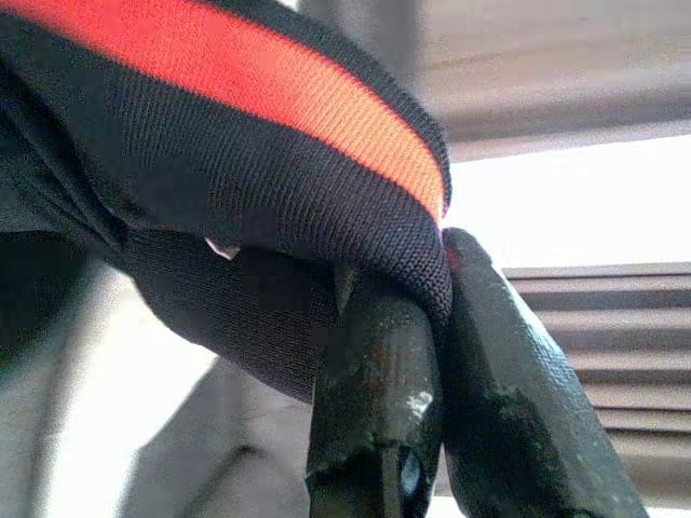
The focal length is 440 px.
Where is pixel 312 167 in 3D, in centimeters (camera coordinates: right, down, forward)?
(-0.5, -1.3, 6.7)

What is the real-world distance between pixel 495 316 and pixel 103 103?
2.88 inches

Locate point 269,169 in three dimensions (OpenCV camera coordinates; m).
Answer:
(-0.012, -0.013, 0.068)

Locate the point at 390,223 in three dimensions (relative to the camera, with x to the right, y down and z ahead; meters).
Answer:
(0.007, -0.005, 0.065)

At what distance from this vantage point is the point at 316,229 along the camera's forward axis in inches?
2.62

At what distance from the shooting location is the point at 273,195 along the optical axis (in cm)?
6.8

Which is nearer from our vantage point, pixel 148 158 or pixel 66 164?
pixel 148 158

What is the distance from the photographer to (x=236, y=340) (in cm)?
10.8

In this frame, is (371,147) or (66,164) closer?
(371,147)

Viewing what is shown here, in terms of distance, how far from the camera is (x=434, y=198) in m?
0.071

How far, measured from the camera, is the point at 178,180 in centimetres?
7.5

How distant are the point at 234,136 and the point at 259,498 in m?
0.956

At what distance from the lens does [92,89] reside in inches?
2.94

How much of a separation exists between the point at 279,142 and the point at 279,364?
0.188ft

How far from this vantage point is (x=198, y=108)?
7.0 cm

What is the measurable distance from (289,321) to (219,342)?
0.025 m

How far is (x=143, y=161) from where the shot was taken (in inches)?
3.01

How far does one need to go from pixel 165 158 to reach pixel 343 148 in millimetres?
31

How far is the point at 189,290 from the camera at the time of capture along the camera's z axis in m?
0.109
